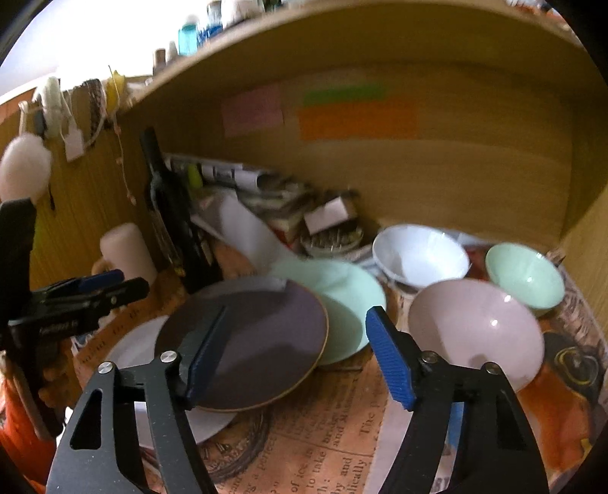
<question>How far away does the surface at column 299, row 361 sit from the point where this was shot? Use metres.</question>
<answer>~0.192 m</answer>
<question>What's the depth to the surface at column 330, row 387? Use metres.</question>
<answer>~0.192 m</answer>
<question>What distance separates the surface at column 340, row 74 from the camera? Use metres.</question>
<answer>~0.297 m</answer>
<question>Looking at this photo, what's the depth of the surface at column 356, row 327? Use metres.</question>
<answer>~0.257 m</answer>
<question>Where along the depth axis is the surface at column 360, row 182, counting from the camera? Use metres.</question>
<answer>~0.385 m</answer>
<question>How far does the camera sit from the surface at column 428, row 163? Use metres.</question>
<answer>~0.313 m</answer>
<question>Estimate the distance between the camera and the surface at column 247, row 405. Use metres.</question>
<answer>~0.151 m</answer>
